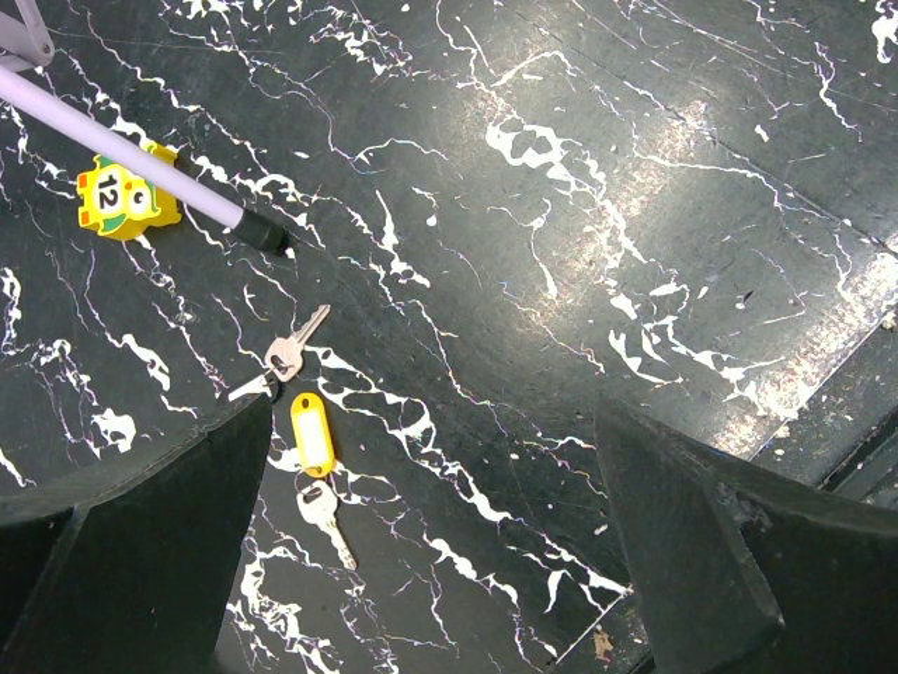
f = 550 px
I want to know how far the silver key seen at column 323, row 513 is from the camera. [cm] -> 32 centimetres
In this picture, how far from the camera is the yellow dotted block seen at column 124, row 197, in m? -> 0.35 metres
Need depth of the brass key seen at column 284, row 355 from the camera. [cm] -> 33 centimetres
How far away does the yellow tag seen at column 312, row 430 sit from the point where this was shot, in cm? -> 32 centimetres
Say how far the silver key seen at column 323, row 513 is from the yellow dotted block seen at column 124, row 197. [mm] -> 238 millimetres
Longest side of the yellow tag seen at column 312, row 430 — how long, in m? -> 0.05 metres
